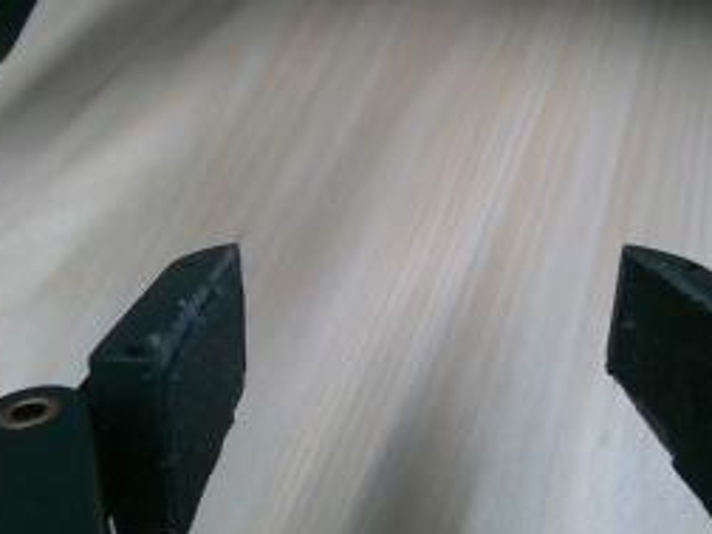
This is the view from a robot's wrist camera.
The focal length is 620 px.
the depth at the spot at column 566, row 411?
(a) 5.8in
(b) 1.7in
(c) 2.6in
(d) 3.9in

a

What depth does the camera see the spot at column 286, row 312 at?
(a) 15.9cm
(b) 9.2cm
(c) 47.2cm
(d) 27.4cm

a

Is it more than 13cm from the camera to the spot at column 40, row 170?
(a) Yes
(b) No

a

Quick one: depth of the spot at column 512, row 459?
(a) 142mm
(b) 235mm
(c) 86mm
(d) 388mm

a

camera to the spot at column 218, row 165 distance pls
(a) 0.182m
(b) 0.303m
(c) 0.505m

a

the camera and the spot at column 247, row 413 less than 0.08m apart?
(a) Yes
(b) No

b

